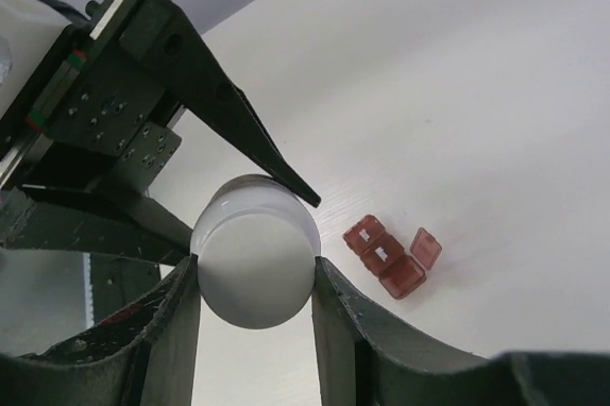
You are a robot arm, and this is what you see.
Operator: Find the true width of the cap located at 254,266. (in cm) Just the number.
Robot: 4.8
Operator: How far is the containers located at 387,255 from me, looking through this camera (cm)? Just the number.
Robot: 40.8
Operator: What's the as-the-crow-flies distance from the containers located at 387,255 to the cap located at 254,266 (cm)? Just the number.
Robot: 30.1
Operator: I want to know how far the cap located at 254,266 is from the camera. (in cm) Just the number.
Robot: 13.2
